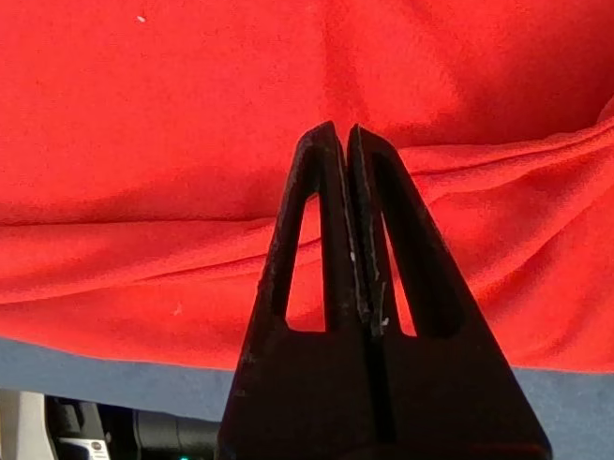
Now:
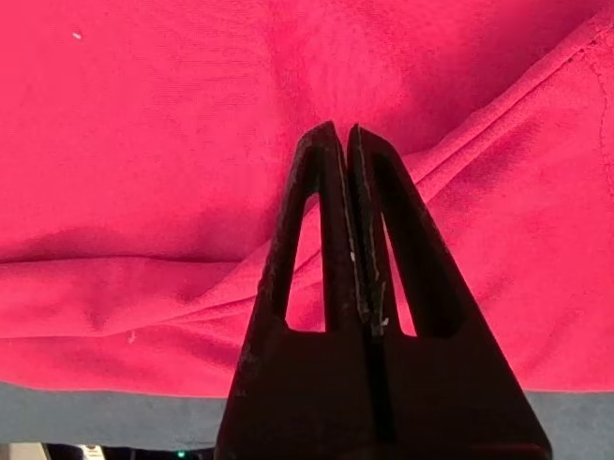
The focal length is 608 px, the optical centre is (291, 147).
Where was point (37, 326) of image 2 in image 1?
[86, 293]
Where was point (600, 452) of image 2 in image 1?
out of view
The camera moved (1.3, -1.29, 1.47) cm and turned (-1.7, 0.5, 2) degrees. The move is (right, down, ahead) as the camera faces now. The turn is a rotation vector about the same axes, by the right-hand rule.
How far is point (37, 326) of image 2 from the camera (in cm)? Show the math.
Same point in image 1: (86, 293)
Lens distortion: small
Without the rotation = (86, 293) rotated by (1.7, -0.5, -2) degrees = (86, 282)
Disparity in x = 86 - 37 = 49 px
Pixels from centre = 86 - 291 = -205 px
Depth = (focal length * move right - pixels from centre * move ahead) / disparity = (608 * 1.3 - (-205) * 1.47) / 49 = (790.4 - (-301.35)) / 49 = 1091.75 / 49 = 22.3 cm
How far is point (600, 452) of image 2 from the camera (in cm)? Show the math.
Same point in image 1: out of view, so can't triangulate
Estimated depth ≈ 23.7 cm
